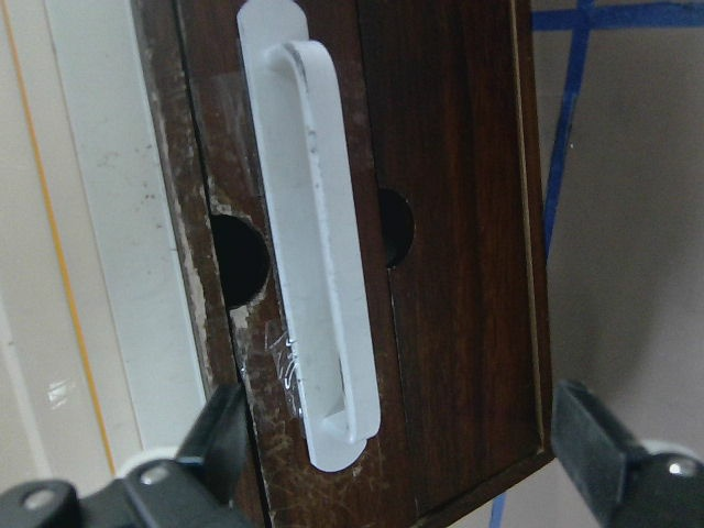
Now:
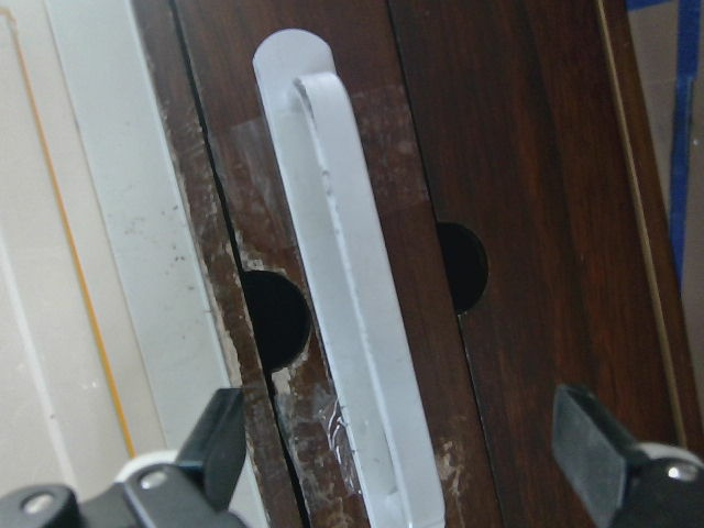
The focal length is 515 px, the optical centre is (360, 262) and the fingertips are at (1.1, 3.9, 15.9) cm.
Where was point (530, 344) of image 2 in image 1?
[440, 297]
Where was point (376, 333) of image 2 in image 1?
[342, 275]
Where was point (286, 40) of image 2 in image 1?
[270, 2]
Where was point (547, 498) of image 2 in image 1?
[441, 422]
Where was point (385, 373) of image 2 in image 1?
[346, 309]
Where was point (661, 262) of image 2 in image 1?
[536, 238]
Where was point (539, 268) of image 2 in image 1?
[451, 235]
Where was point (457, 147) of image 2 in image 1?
[399, 124]
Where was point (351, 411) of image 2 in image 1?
[300, 345]
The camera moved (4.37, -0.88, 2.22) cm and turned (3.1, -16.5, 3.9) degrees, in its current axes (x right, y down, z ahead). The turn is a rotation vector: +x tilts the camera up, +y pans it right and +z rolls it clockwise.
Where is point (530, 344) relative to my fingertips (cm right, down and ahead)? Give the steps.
In image 1: (440, 297)
Lens distortion: small
Corrected for the turn = (440, 297) rotated by (-3.1, 16.5, -3.9) degrees = (608, 318)
Shift in x = 608 − 530 = 78 px
Pixels from centre = 608 − 360 = 248 px
Depth = (focal length × move right − pixels from centre × move ahead) / shift = (515 × 4.37 − 248 × 2.22) / 78 = (2250.55 − 550.56) / 78 = 1699.99 / 78 = 21.8 cm
Right of the camera = (x − centre x) × depth / focal length = (530 − 360) × 21.8 / 515 = 7.2 cm
Down from the camera = (y − centre y) × depth / focal length = (344 − 262) × 21.8 / 515 = 3.5 cm
Offset = (right, down, depth) − fingertips = (7.2, 3.5, 21.8) − (1.1, 3.9, 15.9) = (6.1, -0.4, 5.9) cm
If I closed now, would that point be between the fingertips? no
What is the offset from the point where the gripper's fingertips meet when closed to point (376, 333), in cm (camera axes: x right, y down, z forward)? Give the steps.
In image 1: (342, 275)
Lens distortion: small
Corrected for the turn = (342, 275) rotated by (-3.1, 16.5, -3.9) degrees = (495, 300)
Shift in x = 495 − 376 = 119 px
Pixels from centre = 495 − 360 = 135 px
Depth = (focal length × move right − pixels from centre × move ahead) / shift = (515 × 4.37 − 135 × 2.22) / 119 = (2250.55 − 299.7) / 119 = 1950.85 / 119 = 16.4 cm
Right of the camera = (x − centre x) × depth / focal length = (376 − 360) × 16.4 / 515 = 0.5 cm
Down from the camera = (y − centre y) × depth / focal length = (333 − 262) × 16.4 / 515 = 2.3 cm
Offset = (right, down, depth) − fingertips = (0.5, 2.3, 16.4) − (1.1, 3.9, 15.9) = (-0.6, -1.6, 0.5) cm
If I closed now, would that point be between the fingertips? maybe
